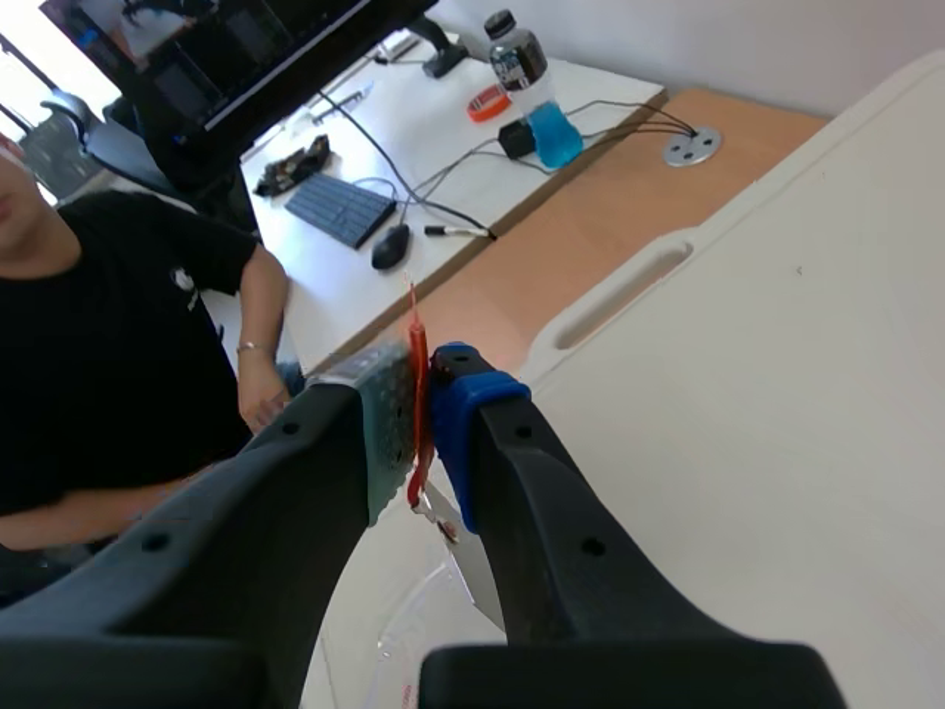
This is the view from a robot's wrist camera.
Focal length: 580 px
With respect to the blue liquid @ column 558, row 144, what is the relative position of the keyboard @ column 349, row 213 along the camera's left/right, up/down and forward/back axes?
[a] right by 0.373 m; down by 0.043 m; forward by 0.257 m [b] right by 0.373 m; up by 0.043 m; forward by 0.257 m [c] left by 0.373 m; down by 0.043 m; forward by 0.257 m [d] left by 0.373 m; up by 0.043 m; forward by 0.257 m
[c]
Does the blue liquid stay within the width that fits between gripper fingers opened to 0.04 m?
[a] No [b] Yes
[a]
